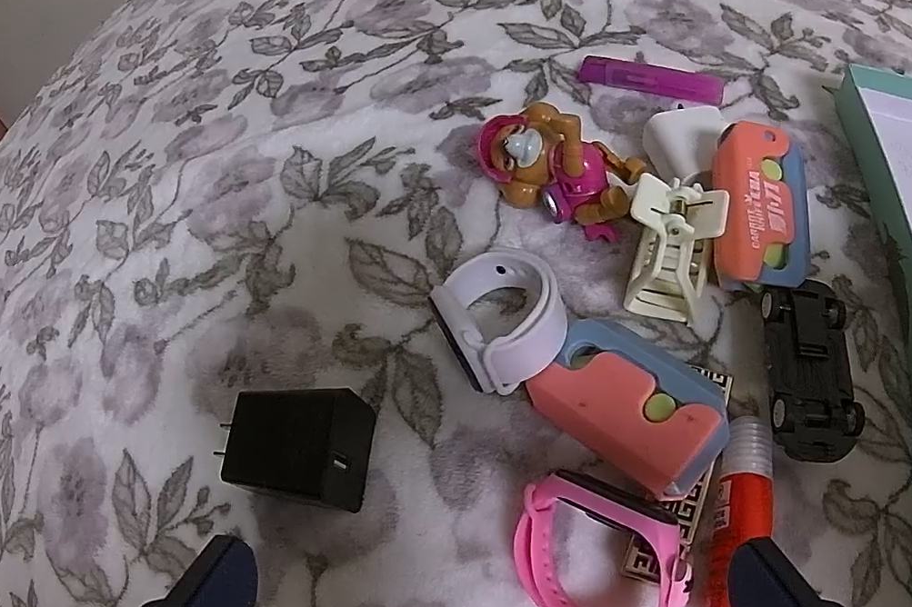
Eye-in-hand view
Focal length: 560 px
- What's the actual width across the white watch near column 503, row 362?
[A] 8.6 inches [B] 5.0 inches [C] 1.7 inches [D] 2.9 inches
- C
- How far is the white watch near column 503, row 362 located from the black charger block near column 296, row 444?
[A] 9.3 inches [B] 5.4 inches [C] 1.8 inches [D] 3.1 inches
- D
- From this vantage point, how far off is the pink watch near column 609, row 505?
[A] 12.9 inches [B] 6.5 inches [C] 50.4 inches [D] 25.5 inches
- B
